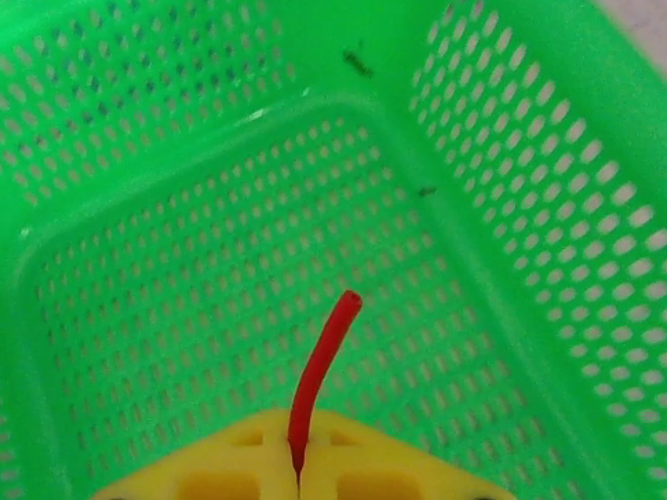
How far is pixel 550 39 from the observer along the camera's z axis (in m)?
0.154

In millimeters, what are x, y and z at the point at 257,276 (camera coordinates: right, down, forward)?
(-33, 11, 231)

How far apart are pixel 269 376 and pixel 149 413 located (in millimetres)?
52

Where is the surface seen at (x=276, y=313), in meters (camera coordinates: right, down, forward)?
(-0.024, 0.026, 0.225)

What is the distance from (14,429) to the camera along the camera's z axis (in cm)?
20.4

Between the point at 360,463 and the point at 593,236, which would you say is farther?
the point at 593,236

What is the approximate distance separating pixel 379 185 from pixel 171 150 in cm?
9.6

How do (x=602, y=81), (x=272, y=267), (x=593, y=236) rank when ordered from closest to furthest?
(x=602, y=81), (x=593, y=236), (x=272, y=267)

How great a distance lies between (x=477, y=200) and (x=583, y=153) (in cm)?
6.1

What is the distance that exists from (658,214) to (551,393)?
0.089 metres

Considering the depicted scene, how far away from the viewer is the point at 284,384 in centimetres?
21.6

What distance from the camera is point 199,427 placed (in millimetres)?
213

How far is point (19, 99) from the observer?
0.190m

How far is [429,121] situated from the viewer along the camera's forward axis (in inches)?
8.92

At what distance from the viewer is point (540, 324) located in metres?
0.208

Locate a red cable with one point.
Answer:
(317, 373)

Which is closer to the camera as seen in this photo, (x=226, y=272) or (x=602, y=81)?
(x=602, y=81)

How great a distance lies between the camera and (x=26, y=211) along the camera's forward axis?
0.749ft
